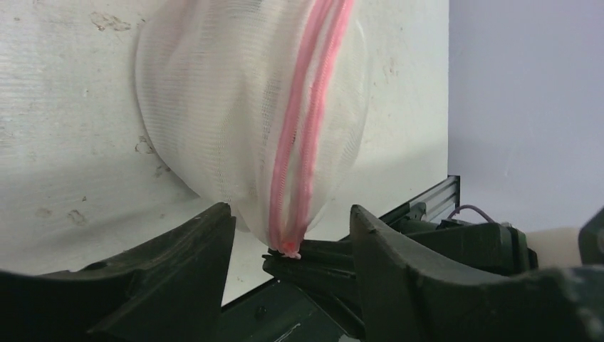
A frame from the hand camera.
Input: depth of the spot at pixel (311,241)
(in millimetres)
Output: 175mm.
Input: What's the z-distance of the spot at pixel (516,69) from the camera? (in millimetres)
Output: 599mm.
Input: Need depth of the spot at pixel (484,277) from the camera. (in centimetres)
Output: 6.3cm.
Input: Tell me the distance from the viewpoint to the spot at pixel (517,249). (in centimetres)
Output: 14.2cm.
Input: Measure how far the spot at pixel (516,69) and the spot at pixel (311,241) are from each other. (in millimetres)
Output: 644mm.
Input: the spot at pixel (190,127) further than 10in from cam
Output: Nope.
